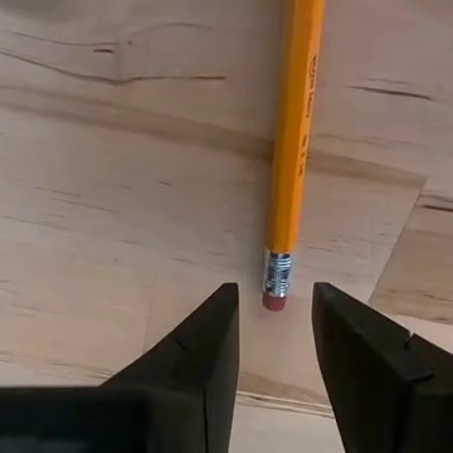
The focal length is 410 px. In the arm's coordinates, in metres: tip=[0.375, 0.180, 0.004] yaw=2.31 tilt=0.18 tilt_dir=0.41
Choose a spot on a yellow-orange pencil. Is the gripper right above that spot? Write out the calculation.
Yellow-orange pencil: pixel (276, 281)
Where the gripper would land: (282, 288)
Error right in the image ≈ -0.002 m
Error up in the image ≈ 0.002 m
Image right, in the arm's axes = (cos(yaw), sin(yaw)) = (cos(2.31), sin(2.31)) = (-0.674, 0.739)
Image up, in the arm's axes = (-sin(yaw), cos(yaw)) = (-0.739, -0.674)
Move = error right * image right + error up * image up = -0.002 * (-0.674, 0.739) + 0.002 * (-0.739, -0.674) = (0.000, -0.003) m
New position = tip + move = (0.375, 0.180) + (0.000, -0.003) = (0.375, 0.177) m
Length of the move = sqrt(0.000^2 + (-0.003)^2) = 0.003 m
Lined up (within 0.02 m)? 0.003 < 0.02, so yes
